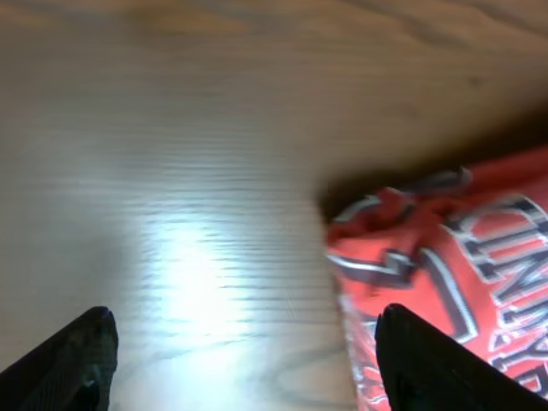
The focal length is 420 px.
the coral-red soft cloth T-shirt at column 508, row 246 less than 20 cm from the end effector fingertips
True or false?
true

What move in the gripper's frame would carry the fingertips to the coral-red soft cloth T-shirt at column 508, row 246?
11.7 cm right; 3.8 cm down; 8.5 cm forward

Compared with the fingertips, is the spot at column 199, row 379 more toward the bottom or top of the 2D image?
bottom

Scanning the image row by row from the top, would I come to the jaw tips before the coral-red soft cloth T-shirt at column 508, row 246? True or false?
false

